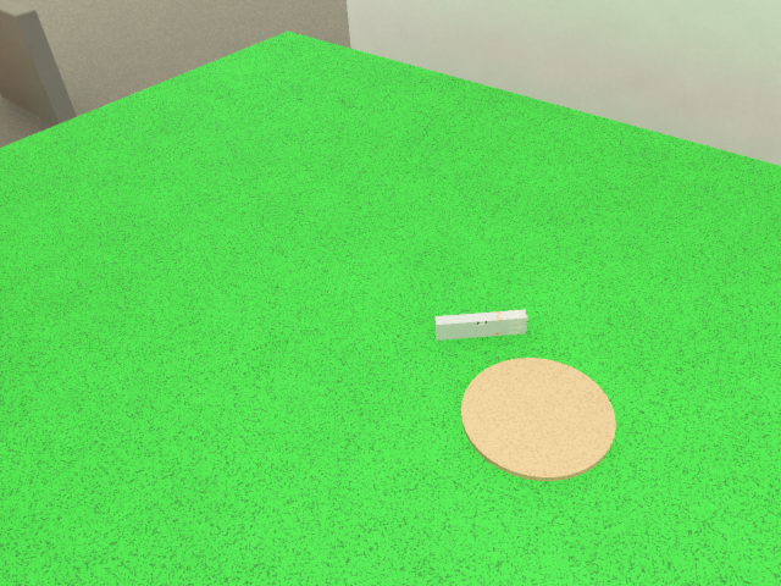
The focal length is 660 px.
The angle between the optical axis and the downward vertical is 50°.
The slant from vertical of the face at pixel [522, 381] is 90°.
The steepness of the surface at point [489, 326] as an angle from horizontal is 88°.
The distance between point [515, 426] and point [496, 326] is 8.5 cm.
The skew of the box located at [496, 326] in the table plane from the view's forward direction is 90°.
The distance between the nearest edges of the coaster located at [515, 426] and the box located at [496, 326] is 2.7 cm.
